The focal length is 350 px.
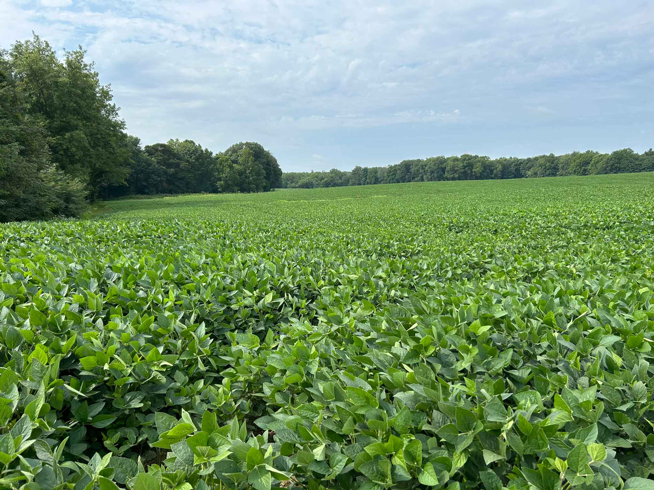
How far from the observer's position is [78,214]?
91.1 feet

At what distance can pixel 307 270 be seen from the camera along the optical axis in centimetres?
475

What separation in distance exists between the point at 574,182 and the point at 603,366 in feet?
243

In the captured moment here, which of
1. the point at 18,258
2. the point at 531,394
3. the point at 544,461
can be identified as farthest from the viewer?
the point at 18,258

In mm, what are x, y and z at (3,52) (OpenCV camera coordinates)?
(-31627, -18851, 34062)

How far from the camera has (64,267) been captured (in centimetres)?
425

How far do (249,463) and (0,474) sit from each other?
1.02 meters

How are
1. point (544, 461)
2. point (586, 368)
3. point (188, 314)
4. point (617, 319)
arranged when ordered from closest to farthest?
point (544, 461)
point (586, 368)
point (617, 319)
point (188, 314)

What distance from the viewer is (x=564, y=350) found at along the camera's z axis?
2.26m

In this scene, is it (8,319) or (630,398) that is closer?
(630,398)

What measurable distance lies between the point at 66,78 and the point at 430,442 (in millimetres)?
45648

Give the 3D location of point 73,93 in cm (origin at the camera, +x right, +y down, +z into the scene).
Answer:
(-2634, -1577, 3625)

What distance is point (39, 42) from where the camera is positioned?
36.0m

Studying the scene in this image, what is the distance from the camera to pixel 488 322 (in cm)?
265

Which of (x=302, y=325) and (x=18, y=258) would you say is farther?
(x=18, y=258)

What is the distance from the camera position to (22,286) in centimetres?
334

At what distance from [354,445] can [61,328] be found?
2.41 meters

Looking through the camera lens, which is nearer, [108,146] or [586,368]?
[586,368]

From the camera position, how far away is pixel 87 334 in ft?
7.86

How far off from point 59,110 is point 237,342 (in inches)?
1783

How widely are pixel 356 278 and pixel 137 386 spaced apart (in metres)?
2.73

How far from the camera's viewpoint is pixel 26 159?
2223cm

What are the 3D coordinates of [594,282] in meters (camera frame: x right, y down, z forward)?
(2.75, 0.39, 3.58)
